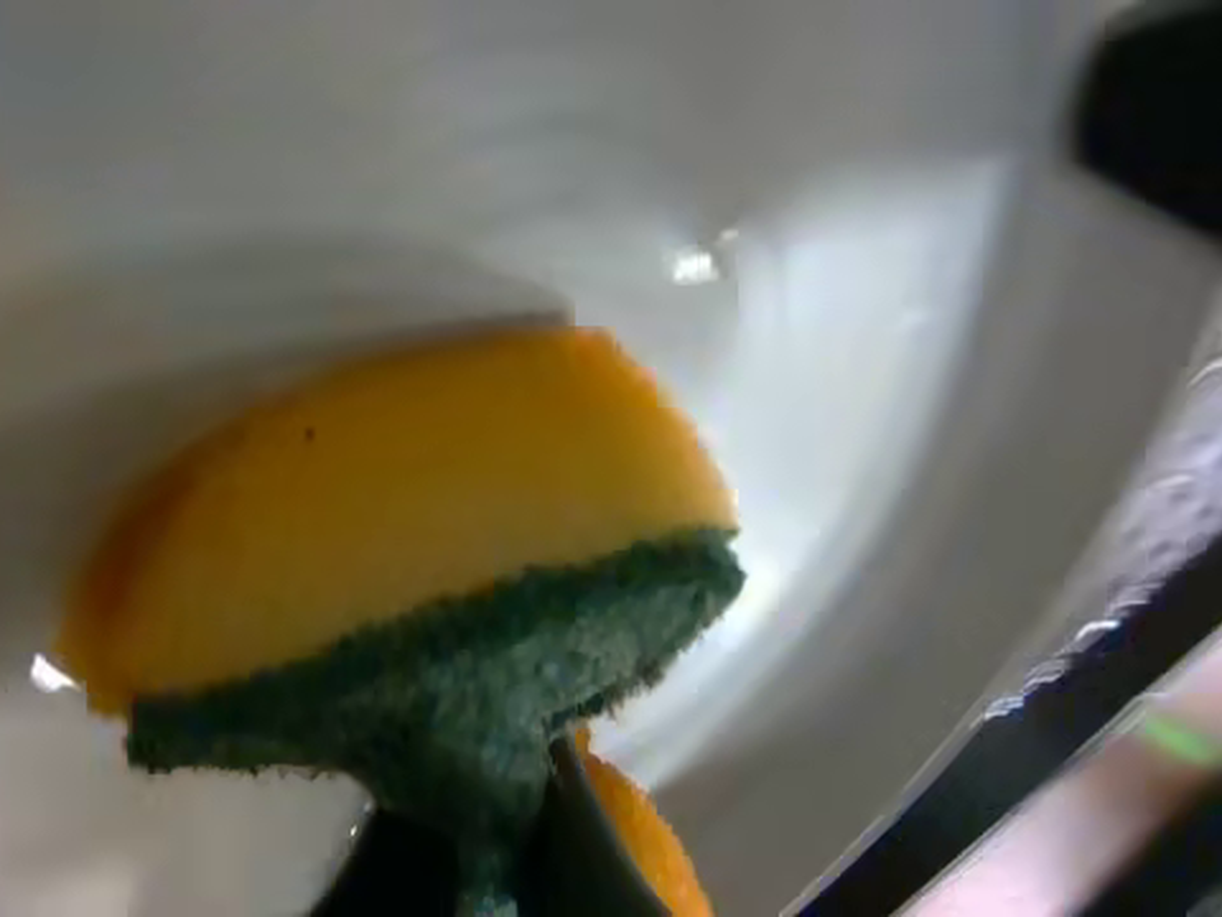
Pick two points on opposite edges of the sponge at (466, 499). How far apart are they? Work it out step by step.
True size: about 5.5 cm
Endpoints: (261, 769), (594, 332)
Apparent size = sqrt((594 - 261)^2 + (769 - 332)^2) = 549 px
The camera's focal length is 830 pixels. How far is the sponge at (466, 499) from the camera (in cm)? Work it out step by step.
Distance from the camera = focal length * true size / apparent size = 830 * 5.5 / 549 = 8.3 cm
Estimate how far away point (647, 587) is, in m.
0.080
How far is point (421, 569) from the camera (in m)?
0.076
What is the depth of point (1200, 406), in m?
0.174
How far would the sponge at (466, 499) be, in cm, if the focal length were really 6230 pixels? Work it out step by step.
Distance from the camera = focal length * true size / apparent size = 6230 * 5.5 / 549 = 62.4 cm
